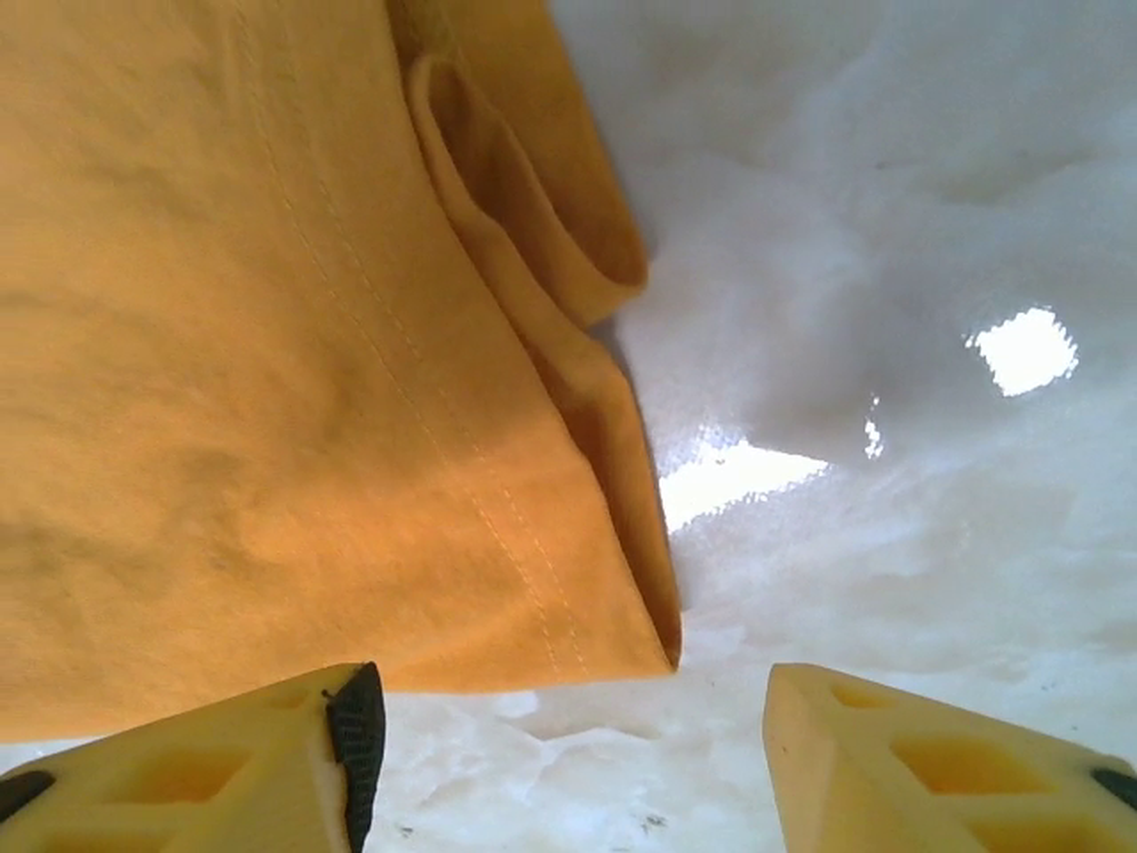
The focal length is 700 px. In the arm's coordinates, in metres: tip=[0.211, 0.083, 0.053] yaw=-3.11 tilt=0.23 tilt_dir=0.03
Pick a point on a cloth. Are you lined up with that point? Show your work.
Cloth: at (317, 240)
Where the gripper would land: (625, 520)
Offset right in the image ≈ -0.054 m
Offset up in the image ≈ 0.051 m
Image right, in the arm's axes = (cos(yaw), sin(yaw)) = (cos(-3.11), sin(-3.11)) = (-1.000, -0.032)
Image up, in the arm's axes = (-sin(yaw), cos(yaw)) = (0.032, -1.000)
Move = offset right × image right + offset up × image up = -0.054 × (-1.000, -0.032) + 0.051 × (0.032, -1.000) = (0.056, -0.049) m
Goal = tip + move = (0.211, 0.083) + (0.056, -0.049) = (0.267, 0.034) m
Length of the move = √(0.056² + (-0.049)²) = 0.074 m
Lined up (within 0.02 m)? 0.074 ≥ 0.02, so no
